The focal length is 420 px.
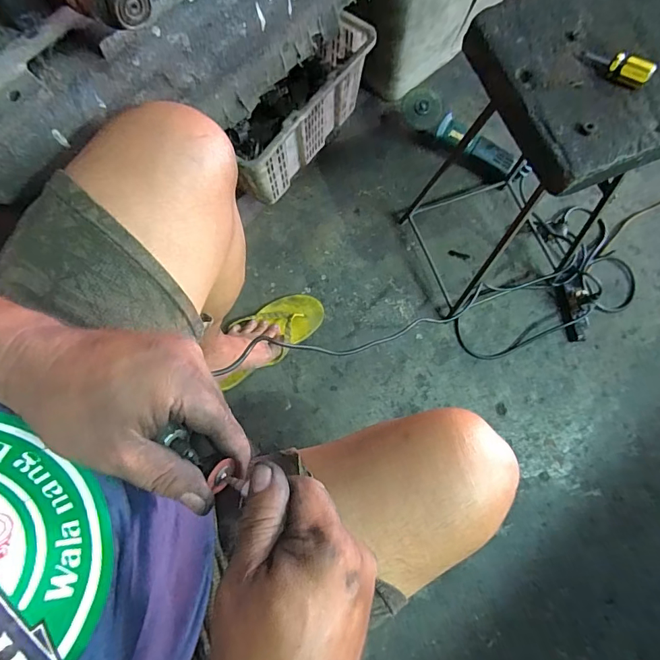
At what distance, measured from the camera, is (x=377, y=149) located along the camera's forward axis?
3.405 ft

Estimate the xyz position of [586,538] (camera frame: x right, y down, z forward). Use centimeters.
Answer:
(50.7, 41.2, 81.4)

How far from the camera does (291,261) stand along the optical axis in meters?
0.960

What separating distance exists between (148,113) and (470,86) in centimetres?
93.7

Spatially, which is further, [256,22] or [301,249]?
[301,249]

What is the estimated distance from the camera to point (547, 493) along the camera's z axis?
830mm

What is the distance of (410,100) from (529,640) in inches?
44.38

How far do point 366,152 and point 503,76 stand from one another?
55.8 centimetres

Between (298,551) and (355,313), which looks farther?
(355,313)

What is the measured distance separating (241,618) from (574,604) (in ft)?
2.871

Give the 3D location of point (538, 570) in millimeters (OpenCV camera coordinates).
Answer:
(405, 468, 799)

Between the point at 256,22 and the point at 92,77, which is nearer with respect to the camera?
the point at 92,77

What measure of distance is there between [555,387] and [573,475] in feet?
0.584

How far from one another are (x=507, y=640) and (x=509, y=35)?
97.3 centimetres

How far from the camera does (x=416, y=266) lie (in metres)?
0.957

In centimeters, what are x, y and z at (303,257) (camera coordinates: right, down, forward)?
(-5.8, -16.1, 96.2)

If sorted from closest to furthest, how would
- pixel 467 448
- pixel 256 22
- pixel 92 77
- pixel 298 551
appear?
pixel 298 551 → pixel 467 448 → pixel 92 77 → pixel 256 22

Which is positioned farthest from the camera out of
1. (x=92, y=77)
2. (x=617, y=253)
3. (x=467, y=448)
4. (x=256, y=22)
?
(x=617, y=253)

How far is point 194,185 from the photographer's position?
1.235 ft

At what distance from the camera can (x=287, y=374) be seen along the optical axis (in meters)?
0.891

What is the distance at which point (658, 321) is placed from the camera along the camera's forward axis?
91.1 cm

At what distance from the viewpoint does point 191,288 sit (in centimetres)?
42.5

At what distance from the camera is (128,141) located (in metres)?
0.358
